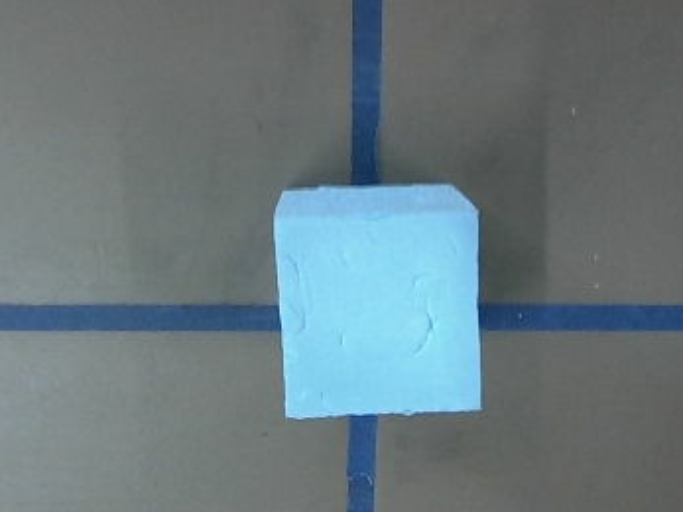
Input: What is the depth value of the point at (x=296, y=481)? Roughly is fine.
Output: 342 millimetres.
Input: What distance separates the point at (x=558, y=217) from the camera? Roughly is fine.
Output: 321 millimetres.
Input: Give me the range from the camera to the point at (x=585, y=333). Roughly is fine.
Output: 331 millimetres.
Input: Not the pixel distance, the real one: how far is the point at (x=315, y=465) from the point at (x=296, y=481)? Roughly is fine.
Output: 10 millimetres.
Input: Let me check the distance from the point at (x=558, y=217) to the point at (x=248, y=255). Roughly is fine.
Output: 109 millimetres.
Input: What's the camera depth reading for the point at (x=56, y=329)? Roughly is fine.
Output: 327 millimetres.
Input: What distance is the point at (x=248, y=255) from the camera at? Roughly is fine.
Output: 322 millimetres.
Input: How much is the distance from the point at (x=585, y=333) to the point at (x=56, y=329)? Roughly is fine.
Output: 190 millimetres.
